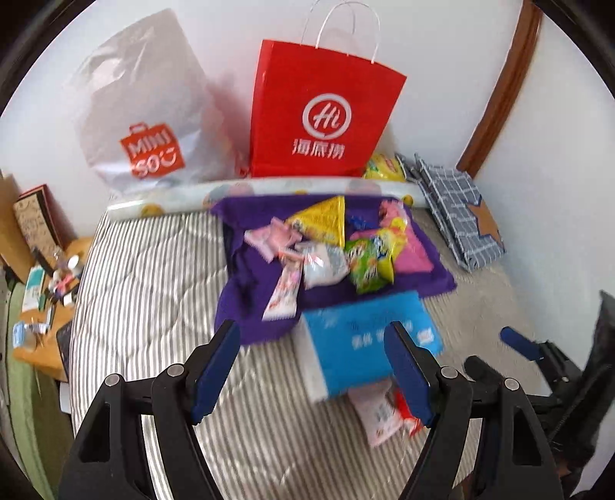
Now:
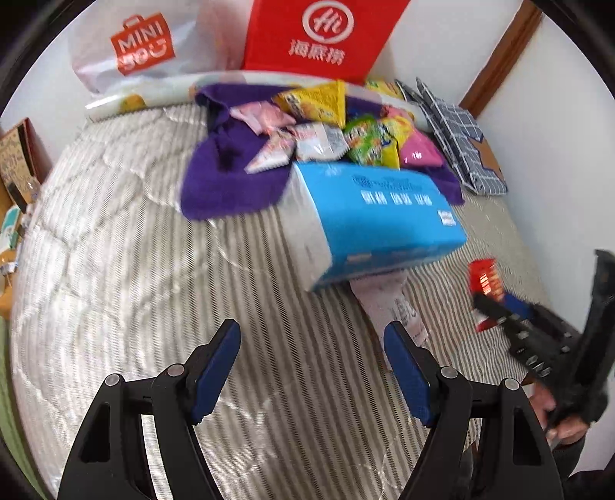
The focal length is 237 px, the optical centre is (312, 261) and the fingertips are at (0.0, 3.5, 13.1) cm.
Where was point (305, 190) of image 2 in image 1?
[309, 340]
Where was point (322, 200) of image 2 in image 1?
[321, 351]
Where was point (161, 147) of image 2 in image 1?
[186, 268]
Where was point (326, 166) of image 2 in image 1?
[326, 315]
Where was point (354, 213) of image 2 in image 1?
[346, 357]
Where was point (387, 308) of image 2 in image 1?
[373, 411]
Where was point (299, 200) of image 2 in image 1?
[306, 343]
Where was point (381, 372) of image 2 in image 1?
[367, 449]
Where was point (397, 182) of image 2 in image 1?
[383, 316]
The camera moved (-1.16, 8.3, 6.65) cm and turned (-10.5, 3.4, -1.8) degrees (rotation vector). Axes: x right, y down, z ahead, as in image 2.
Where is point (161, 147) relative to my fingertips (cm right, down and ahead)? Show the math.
Same point in image 1: (186, 268)
Lens distortion: too large to triangulate
Depth ≈ 20.8 cm
Right of the camera ≈ -17.4 cm
Down from the camera ≈ -13.2 cm
From the fingertips = (right, down, depth) - fingertips = (-17.4, -13.2, 20.8) - (0.0, 3.5, 13.1) = (-17.4, -16.7, 7.7) cm
Would closing now pinch that exact spot? no
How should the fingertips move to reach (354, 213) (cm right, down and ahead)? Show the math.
Same point in image 1: (346, 357)
Lens distortion: too large to triangulate
Depth ≈ 15.3 cm
Right of the camera = (x - centre x) * depth / focal length = (354 - 312) * 15.3 / 237 = 2.7 cm
Down from the camera = (y - centre y) * depth / focal length = (213 - 261) * 15.3 / 237 = -3.1 cm
From the fingertips = (right, down, depth) - fingertips = (2.7, -3.1, 15.3) - (0.0, 3.5, 13.1) = (2.7, -6.6, 2.2) cm
Would closing now pinch that exact spot? no
